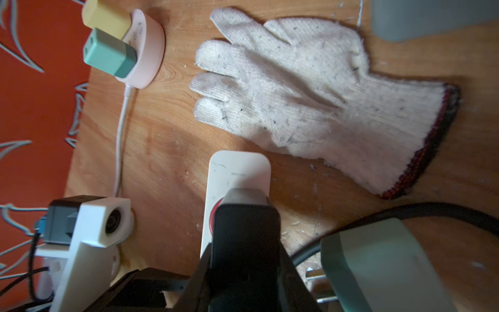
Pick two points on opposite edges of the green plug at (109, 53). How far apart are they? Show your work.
Actual size: about 4.4 cm
Edge pixels: (101, 70), (117, 38)
Apparent size = sqrt((117 - 101)^2 + (70 - 38)^2) = 36 px
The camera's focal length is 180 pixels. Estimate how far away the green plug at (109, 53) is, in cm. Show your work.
Depth = focal length * actual size / apparent size = 180 * 4.4 / 36 = 22.0 cm
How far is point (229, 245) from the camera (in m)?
0.07
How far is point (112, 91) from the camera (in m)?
0.35
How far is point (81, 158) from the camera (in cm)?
41.1
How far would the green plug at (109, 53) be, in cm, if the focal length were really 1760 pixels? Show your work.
Depth = focal length * actual size / apparent size = 1760 * 4.4 / 36 = 215.1 cm
